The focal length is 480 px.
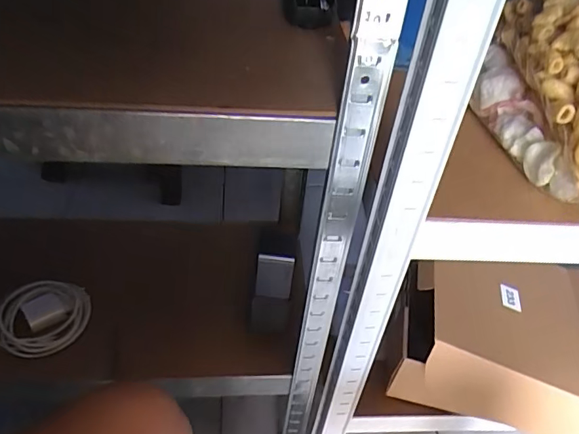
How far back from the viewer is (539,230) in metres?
0.44

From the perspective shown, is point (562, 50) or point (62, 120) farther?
point (562, 50)

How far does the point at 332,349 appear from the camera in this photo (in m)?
0.62

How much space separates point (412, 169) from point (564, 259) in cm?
20.2

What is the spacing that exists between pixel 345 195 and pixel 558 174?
200 mm

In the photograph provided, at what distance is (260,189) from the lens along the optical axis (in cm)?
124.3

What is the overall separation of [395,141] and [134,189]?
3.435 ft

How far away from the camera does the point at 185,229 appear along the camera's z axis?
84.9 cm

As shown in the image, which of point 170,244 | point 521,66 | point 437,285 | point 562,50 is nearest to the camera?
point 562,50

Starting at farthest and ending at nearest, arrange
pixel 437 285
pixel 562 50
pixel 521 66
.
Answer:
pixel 437 285 > pixel 521 66 > pixel 562 50

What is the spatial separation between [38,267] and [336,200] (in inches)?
26.05

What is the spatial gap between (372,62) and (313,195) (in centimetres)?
50.3

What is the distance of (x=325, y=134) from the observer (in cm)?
39.2

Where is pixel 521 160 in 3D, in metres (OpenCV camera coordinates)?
(0.235, -0.057, 0.484)

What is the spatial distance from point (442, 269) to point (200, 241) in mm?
413

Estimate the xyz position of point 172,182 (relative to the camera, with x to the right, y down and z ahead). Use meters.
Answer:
(-0.308, -0.090, 1.279)

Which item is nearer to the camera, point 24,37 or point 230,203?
point 24,37

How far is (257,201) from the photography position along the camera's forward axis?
50.18 inches

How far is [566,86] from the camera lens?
16.89 inches

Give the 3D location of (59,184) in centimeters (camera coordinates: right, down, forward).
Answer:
(-62.3, -8.8, 132.7)

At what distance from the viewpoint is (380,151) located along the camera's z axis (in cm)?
40.2

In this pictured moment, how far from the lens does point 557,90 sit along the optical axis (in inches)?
17.07

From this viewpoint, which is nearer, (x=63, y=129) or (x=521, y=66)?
(x=63, y=129)
